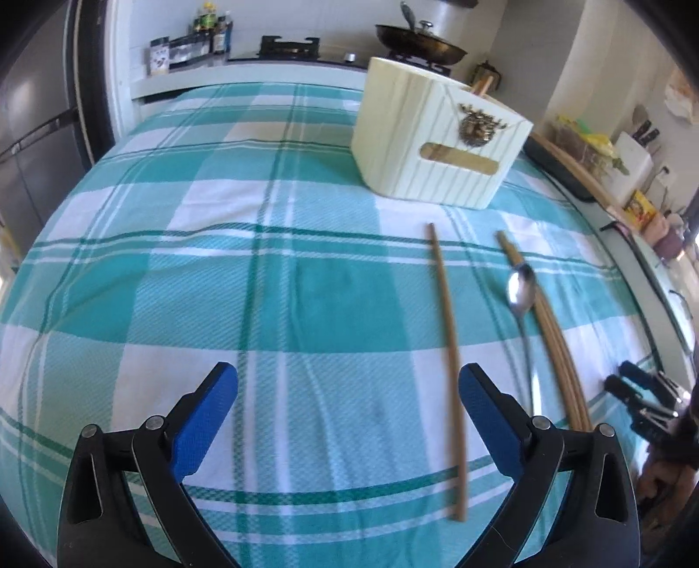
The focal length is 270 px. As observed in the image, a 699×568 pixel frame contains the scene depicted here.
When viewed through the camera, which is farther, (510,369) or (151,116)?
(151,116)

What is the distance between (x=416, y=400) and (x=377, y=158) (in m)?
0.205

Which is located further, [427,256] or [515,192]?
[515,192]

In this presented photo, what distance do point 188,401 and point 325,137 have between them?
13.47 inches

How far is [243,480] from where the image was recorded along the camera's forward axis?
0.097 meters

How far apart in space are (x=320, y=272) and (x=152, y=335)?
4.61 inches

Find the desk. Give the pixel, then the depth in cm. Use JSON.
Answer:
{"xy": [306, 297], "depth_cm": 16.6}

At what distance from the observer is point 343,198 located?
0.235 meters

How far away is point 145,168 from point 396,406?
0.336 meters

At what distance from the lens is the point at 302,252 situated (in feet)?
0.614

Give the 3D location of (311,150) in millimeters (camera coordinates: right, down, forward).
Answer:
(-42, -164, 286)

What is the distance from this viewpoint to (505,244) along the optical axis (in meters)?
0.245

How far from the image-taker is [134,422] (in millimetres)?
96

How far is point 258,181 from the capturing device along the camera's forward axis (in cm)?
22.9

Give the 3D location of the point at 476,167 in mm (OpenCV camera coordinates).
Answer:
(129, -121, 227)

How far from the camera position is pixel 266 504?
0.092 m

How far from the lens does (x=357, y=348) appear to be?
152 millimetres

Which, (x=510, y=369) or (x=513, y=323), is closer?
(x=510, y=369)
